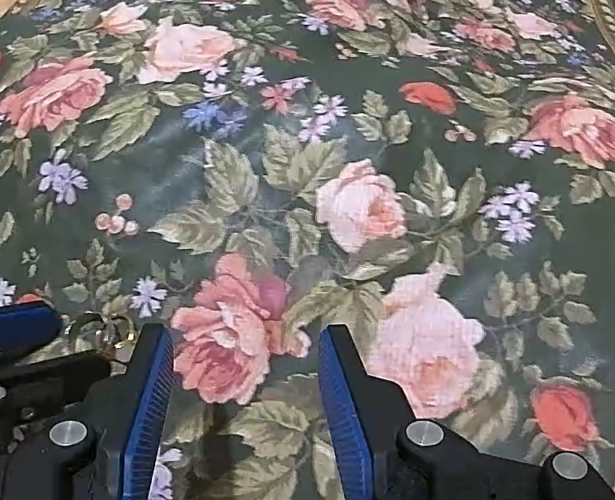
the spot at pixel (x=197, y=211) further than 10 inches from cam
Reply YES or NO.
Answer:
NO
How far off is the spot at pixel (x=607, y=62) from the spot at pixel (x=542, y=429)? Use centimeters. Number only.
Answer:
43.6
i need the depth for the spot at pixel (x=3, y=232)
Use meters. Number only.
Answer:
0.198
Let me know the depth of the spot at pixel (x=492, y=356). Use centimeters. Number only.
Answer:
13.1
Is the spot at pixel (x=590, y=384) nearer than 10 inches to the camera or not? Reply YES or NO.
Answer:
YES
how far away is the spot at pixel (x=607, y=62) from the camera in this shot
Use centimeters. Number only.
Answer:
39.8
